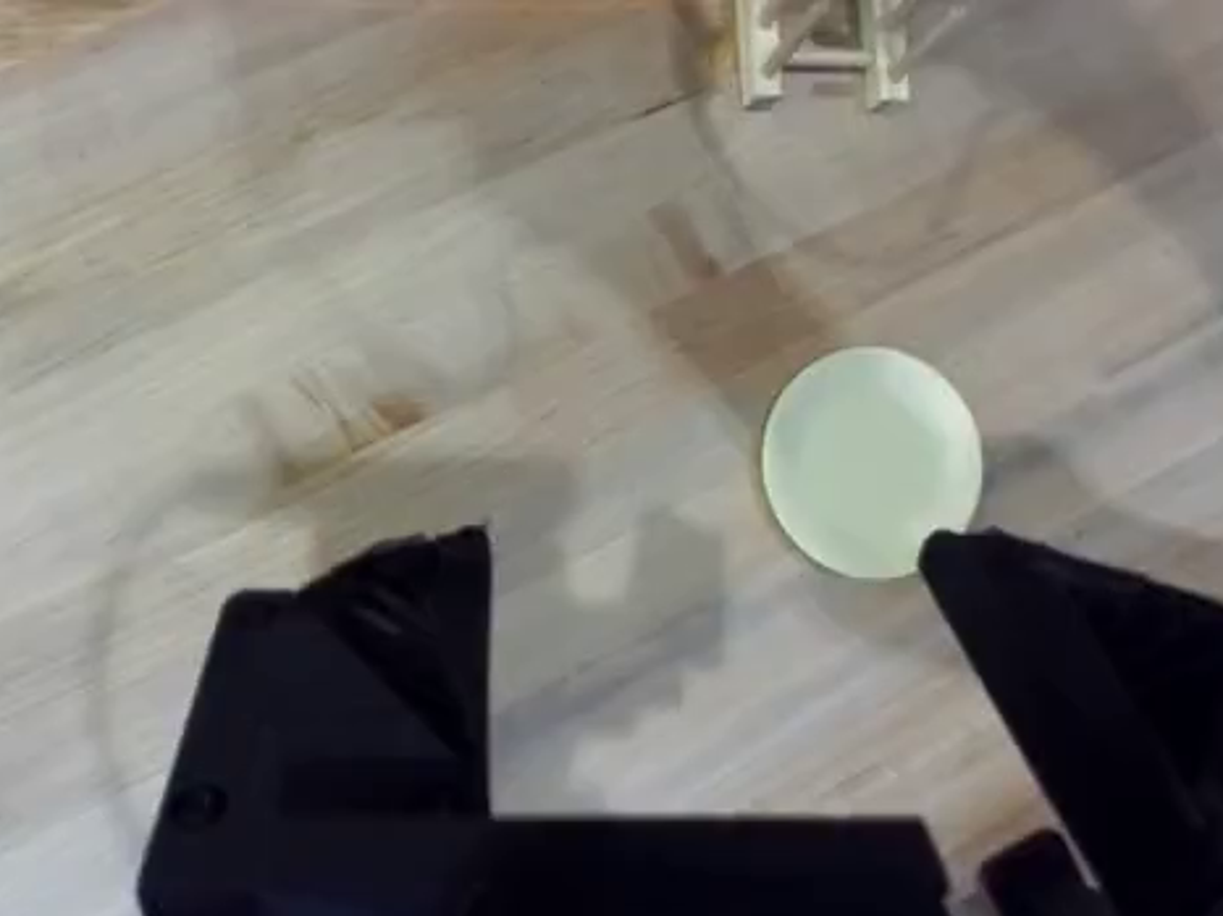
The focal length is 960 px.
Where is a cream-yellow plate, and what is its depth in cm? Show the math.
Pixel: (870, 437)
Opposite edges: (786, 532), (954, 390)
Apparent size = sqrt((954 - 786)**2 + (532 - 390)**2) = 220 px
Physical size ~ 11.4 cm
Depth = focal length * physical size / apparent size = 960 * 11.4 / 220 = 49.7 cm
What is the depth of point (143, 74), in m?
0.447
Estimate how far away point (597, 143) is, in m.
0.474
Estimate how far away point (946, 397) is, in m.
0.480
